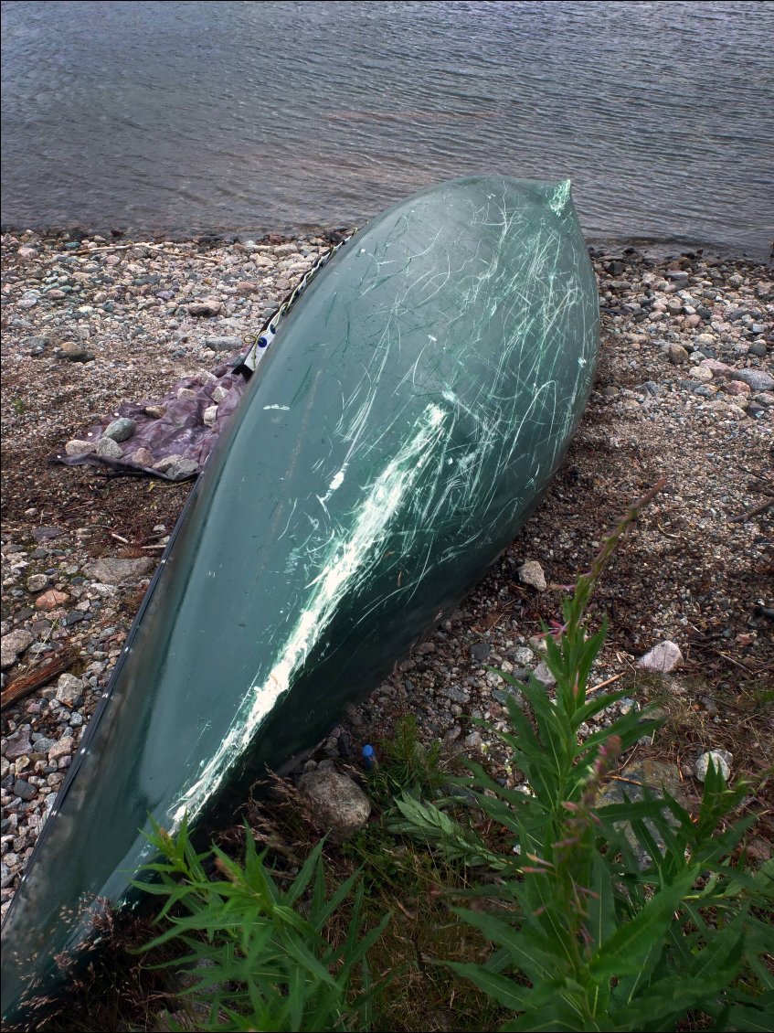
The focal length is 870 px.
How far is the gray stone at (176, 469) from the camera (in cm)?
350.6
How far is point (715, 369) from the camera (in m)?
4.168
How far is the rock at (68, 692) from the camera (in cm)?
258.0
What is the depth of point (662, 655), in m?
2.613
